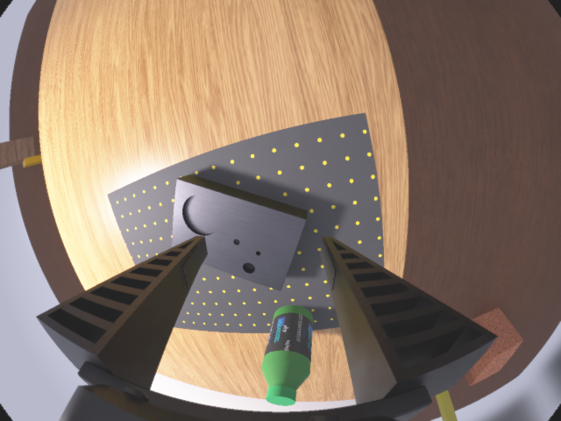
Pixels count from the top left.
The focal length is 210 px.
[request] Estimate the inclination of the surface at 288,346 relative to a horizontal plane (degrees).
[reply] approx. 90 deg
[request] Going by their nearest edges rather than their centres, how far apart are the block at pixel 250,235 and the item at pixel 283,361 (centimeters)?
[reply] approx. 5 cm
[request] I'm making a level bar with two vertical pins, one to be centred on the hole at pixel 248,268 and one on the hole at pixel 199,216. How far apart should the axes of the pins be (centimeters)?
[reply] approx. 8 cm
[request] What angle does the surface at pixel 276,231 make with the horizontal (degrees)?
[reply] approx. 0 deg
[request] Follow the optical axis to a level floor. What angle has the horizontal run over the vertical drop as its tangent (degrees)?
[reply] approx. 20 deg
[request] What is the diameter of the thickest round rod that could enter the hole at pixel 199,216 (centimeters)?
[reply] approx. 4 cm
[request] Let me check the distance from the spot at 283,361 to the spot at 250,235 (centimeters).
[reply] approx. 14 cm
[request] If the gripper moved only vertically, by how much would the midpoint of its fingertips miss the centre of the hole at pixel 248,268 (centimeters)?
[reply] approx. 8 cm
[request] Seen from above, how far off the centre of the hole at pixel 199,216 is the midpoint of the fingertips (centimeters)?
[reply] approx. 9 cm
